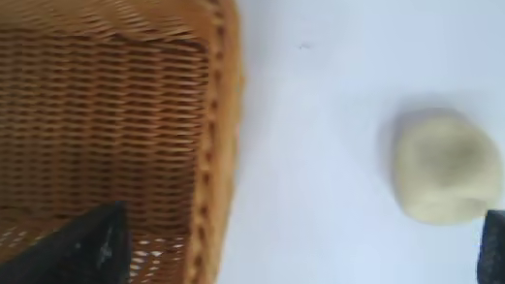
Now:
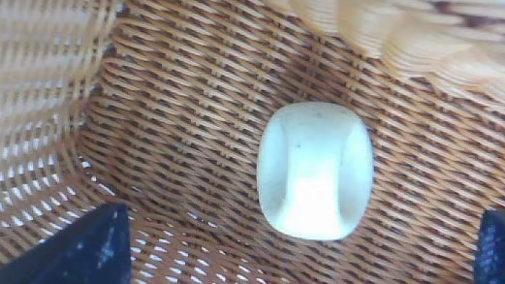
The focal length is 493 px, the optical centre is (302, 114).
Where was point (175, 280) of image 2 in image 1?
out of view
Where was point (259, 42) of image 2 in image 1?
[11, 54]
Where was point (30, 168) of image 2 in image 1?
out of view
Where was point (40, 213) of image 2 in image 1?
out of view
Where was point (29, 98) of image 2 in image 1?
out of view
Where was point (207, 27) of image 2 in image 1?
out of view
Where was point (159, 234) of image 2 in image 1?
out of view
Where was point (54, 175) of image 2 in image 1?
out of view
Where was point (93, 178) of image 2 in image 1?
out of view
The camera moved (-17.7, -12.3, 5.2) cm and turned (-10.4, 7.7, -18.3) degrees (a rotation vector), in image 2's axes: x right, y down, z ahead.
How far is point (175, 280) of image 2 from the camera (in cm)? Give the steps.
Same point in image 1: out of view, so can't triangulate
Depth by eye: about 23.1 cm
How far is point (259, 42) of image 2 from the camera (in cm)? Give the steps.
Same point in image 1: (11, 54)
Lens distortion: too large to triangulate
Depth by eye: about 22.8 cm
